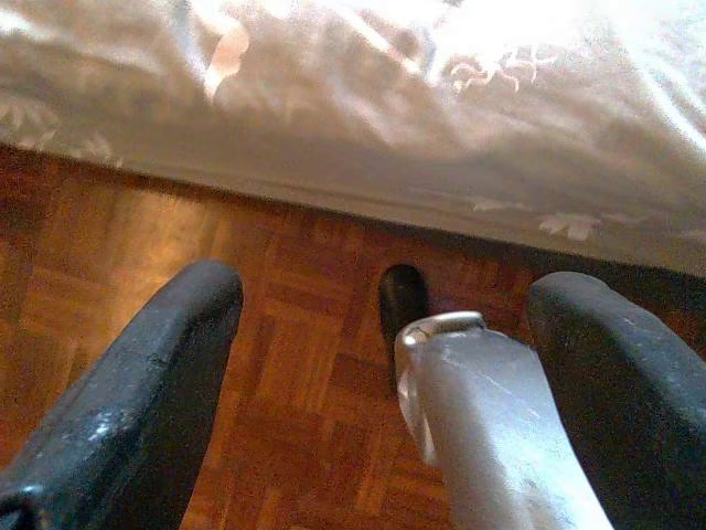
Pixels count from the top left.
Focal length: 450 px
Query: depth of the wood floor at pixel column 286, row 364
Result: Approx. 690 mm
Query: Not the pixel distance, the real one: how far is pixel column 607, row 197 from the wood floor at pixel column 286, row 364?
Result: Approx. 526 mm
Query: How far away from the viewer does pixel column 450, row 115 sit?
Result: Approx. 248 mm
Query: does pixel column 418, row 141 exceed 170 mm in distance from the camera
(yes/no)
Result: Yes
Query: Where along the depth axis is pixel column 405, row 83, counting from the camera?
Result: Approx. 244 mm
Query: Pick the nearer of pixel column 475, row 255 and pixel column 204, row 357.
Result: Pixel column 204, row 357
